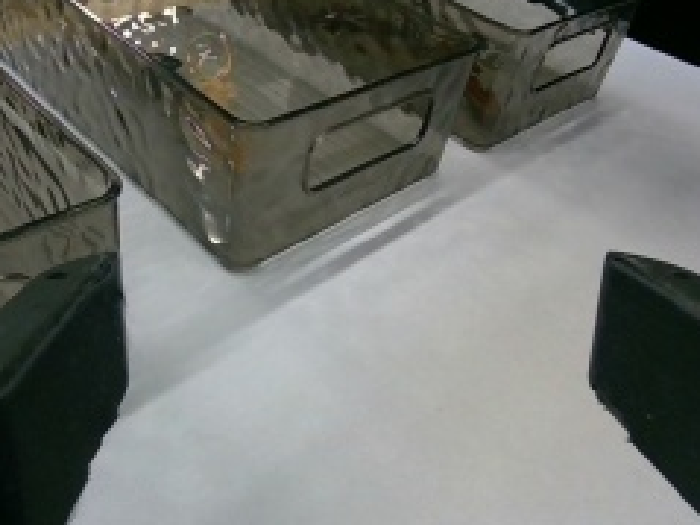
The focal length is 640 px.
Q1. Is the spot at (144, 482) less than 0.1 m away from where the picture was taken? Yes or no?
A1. No

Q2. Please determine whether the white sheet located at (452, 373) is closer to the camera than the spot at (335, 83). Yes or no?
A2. Yes

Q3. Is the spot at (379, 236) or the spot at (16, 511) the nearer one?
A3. The spot at (16, 511)

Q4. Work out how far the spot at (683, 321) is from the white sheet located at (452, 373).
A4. Approx. 0.185 m

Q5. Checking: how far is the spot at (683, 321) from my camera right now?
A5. Approx. 0.078 m

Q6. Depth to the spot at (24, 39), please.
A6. Approx. 0.338 m

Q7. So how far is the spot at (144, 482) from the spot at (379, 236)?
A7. Approx. 0.162 m

